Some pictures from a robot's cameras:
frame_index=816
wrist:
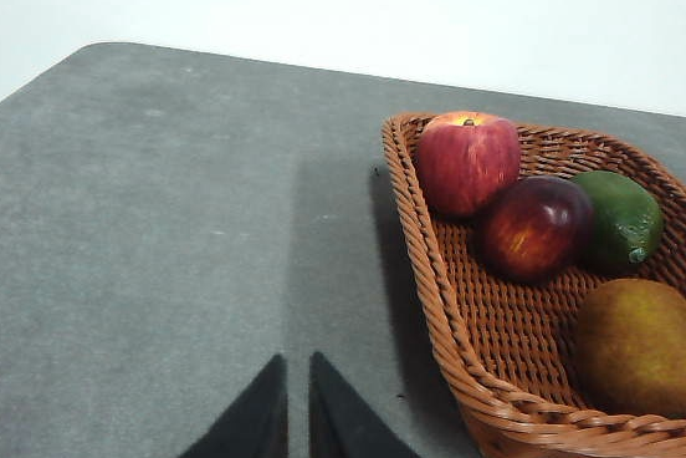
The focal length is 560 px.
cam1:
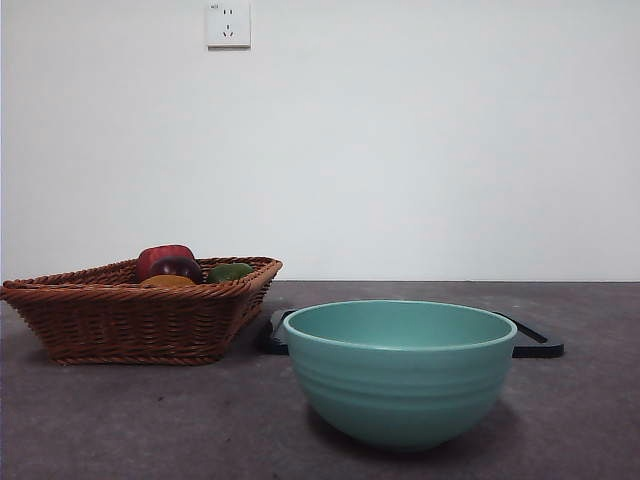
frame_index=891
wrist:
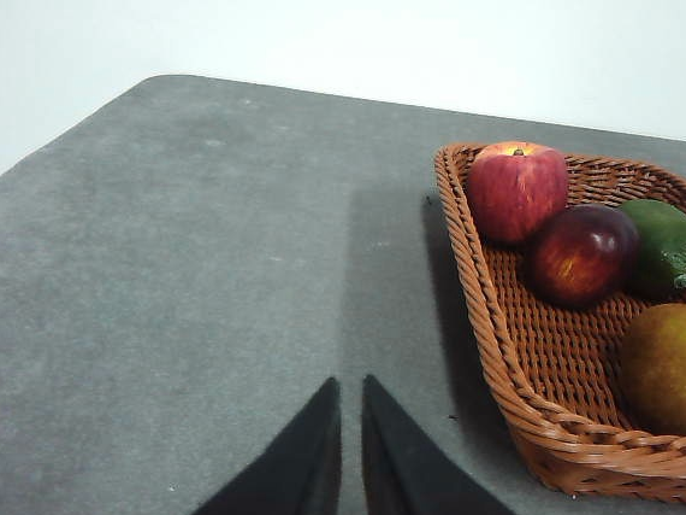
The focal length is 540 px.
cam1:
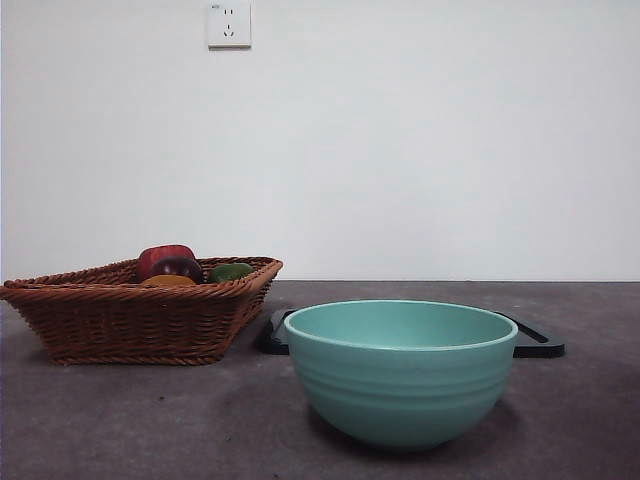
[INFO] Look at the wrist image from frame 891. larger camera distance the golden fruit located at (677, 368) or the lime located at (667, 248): The lime
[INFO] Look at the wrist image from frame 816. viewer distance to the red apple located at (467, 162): 36.1 centimetres
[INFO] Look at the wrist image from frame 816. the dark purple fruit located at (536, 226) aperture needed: 6.7 centimetres
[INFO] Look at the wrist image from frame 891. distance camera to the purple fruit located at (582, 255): 31.7 centimetres
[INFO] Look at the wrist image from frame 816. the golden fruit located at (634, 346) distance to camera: 24.6 centimetres
